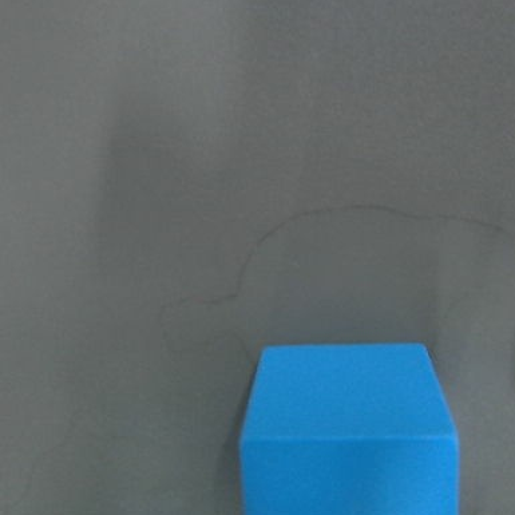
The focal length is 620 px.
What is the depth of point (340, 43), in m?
0.173
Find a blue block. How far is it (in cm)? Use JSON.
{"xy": [351, 440], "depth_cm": 13.4}
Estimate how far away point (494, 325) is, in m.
0.187
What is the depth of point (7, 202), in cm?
18.5
